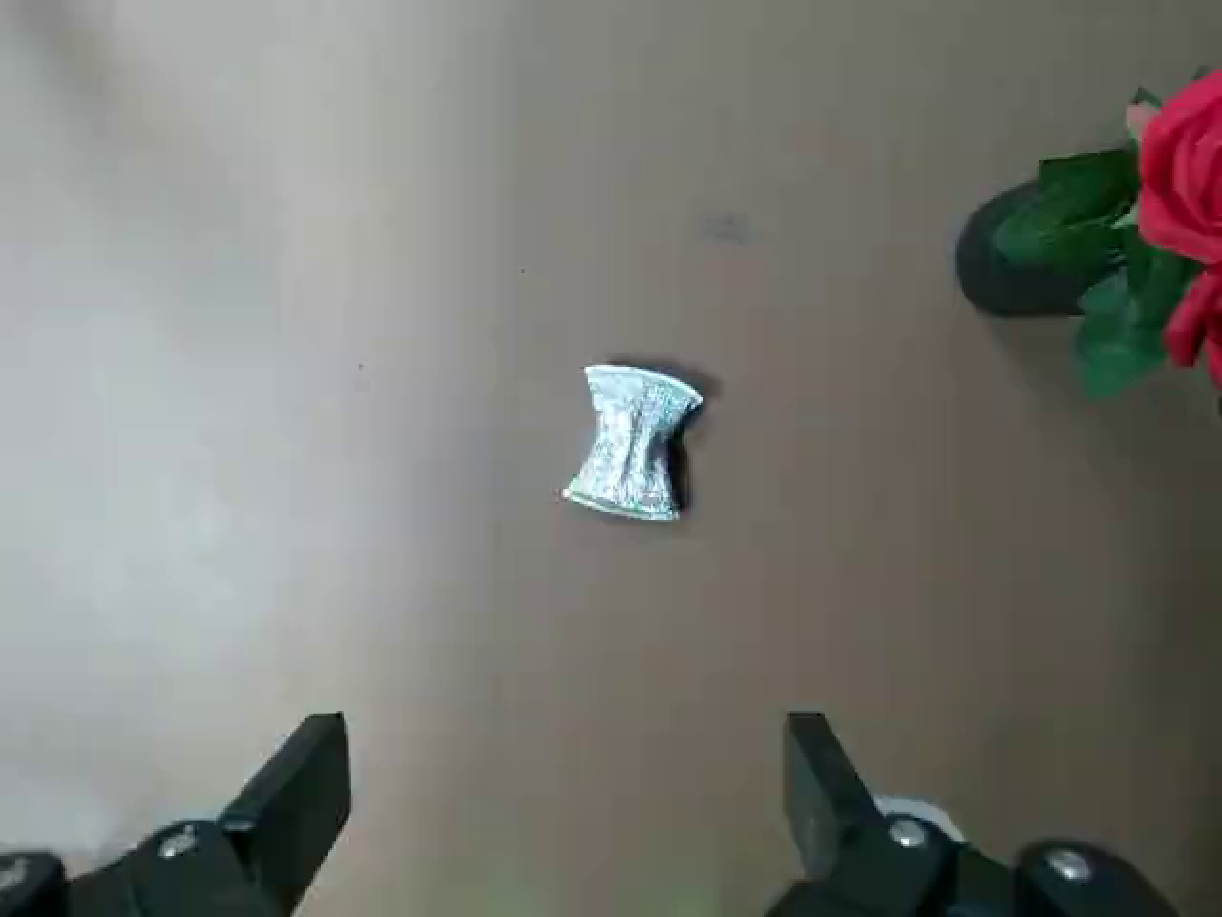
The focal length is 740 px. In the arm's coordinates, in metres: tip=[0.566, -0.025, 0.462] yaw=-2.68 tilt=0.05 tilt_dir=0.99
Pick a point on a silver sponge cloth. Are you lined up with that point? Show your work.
Silver sponge cloth: pixel (631, 440)
Spot straight below the gripper: (626, 453)
Error right in the picture ≈ 0.003 m
Error up in the picture ≈ 0.011 m
Picture right, in the arm's axes = (cos(yaw), sin(yaw)) = (cos(-2.68), sin(-2.68)) = (-0.895, -0.445)
Picture up, in the arm's axes = (-sin(yaw), cos(yaw)) = (0.445, -0.895)
Move = error right · picture right + error up · picture up = 0.003 · (-0.895, -0.445) + 0.011 · (0.445, -0.895) = (0.002, -0.011) m
Goal = tip + move = (0.566, -0.025) + (0.002, -0.011) = (0.568, -0.036) m
Length of the move = √(0.002² + (-0.011)²) = 0.011 m
Lined up (within 0.02 m)? 0.011 < 0.02, so yes
